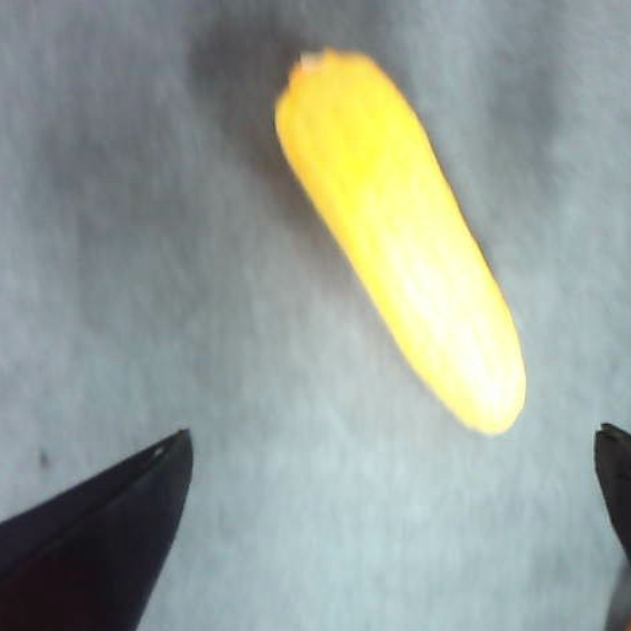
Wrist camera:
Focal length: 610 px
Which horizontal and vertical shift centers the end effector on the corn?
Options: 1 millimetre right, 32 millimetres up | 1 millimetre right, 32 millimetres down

1 millimetre right, 32 millimetres up

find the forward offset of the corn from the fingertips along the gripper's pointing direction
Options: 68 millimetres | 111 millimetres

68 millimetres

